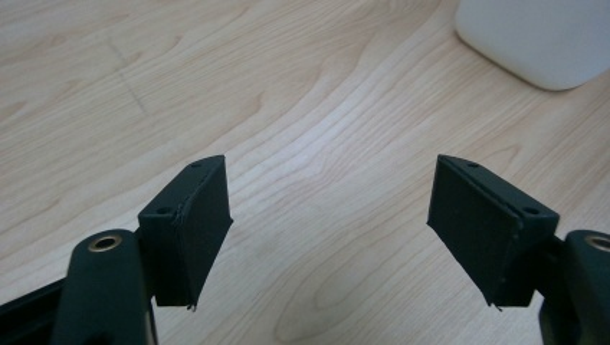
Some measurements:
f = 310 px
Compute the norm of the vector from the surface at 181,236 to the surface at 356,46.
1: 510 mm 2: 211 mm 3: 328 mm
2
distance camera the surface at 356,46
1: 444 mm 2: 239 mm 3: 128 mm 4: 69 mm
2
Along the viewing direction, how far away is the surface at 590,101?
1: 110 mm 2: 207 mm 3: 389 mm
2
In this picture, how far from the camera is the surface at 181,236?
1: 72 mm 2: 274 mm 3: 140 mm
1
